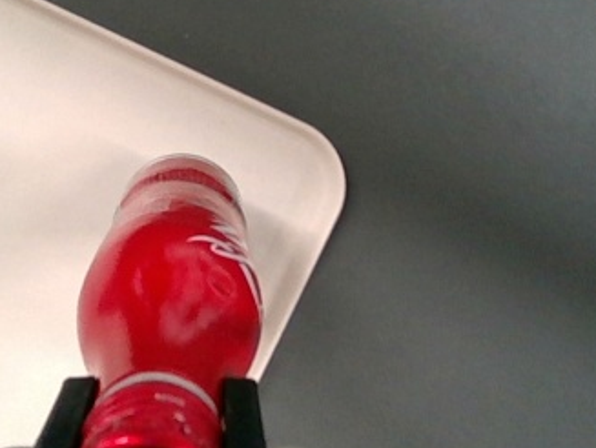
distance from camera to the coke bottle at (x=164, y=295)? Approximately 148 mm.
Which is closest to the camera between point (x=538, y=403) and point (x=33, y=108)? Point (x=33, y=108).
Range to point (x=294, y=215)? Approximately 373 mm.
Report the depth value at point (x=276, y=248). Approximately 374 mm.
So how far is point (x=33, y=108) from the coke bottle at (x=164, y=295)? Approximately 238 mm.
How far off is point (x=88, y=99) from whoever took this picture? Approximately 350 mm.
In this picture, how far from the camera is point (x=503, y=8)? Approximately 382 mm.
What's the depth of point (x=321, y=132) in this frame? Approximately 372 mm.
